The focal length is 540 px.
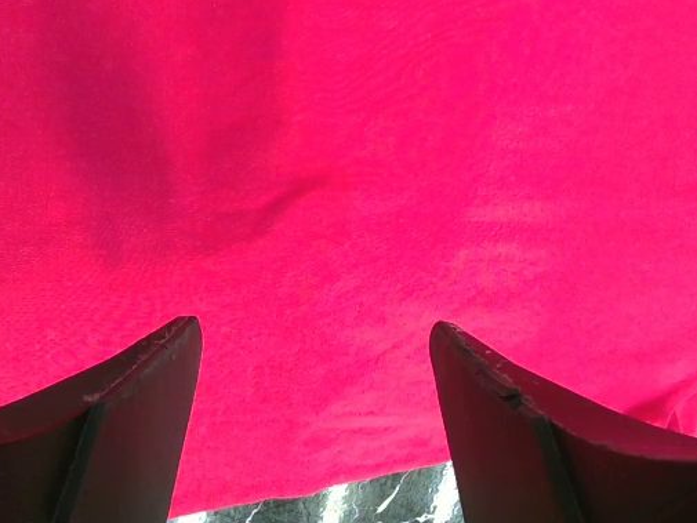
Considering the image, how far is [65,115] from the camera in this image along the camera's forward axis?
0.141m

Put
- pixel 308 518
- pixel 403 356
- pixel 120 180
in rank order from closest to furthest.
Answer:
pixel 120 180 < pixel 403 356 < pixel 308 518

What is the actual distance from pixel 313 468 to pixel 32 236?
0.151m

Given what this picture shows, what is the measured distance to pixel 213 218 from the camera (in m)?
0.169

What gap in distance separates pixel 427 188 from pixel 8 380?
15.5 centimetres

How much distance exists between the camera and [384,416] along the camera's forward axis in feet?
0.786

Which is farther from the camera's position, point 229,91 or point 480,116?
point 480,116

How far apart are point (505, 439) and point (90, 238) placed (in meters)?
0.128

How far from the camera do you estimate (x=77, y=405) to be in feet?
0.269

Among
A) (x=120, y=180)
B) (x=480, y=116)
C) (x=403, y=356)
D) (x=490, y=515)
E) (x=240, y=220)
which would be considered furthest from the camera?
(x=403, y=356)

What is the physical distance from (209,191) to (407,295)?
0.091 m

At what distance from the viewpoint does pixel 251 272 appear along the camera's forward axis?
183mm

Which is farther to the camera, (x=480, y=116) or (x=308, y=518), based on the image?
(x=308, y=518)

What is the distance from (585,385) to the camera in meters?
0.290

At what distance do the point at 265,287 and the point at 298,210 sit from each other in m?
0.030

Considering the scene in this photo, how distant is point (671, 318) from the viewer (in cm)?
29.4

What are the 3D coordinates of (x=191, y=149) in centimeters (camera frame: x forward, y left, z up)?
(15.8, 4.7, 3.3)

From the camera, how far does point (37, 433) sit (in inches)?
2.59

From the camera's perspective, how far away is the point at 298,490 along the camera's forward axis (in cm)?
23.8

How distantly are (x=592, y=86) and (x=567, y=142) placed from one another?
0.073ft

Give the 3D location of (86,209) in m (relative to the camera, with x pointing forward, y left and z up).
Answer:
(0.153, 0.077, 0.015)

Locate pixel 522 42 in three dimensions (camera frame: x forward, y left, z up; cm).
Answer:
(18.8, -6.0, 7.6)

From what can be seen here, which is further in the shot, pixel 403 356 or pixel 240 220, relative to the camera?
pixel 403 356
